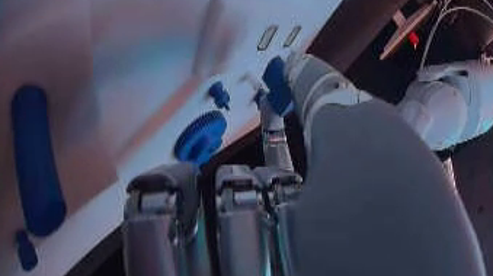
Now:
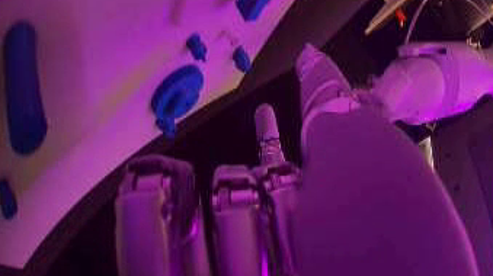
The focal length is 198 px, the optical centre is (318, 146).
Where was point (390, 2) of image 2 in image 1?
[403, 26]
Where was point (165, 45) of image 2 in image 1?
[187, 95]
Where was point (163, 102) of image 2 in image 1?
[187, 148]
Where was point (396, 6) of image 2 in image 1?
[409, 29]
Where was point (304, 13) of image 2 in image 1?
[323, 50]
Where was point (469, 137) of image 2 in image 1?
[490, 154]
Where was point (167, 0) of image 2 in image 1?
[189, 51]
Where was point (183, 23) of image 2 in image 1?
[206, 73]
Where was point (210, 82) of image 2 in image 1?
[233, 126]
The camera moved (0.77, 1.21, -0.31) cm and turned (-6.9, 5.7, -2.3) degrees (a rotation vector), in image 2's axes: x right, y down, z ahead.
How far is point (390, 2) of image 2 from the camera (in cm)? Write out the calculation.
Match in image 1: (403, 26)
Lens distortion: too large to triangulate
Depth by eye ~ 130.8 cm
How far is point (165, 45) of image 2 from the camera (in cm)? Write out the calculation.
Match in image 1: (187, 95)
Lens distortion: too large to triangulate
Depth by eye ~ 12.3 cm
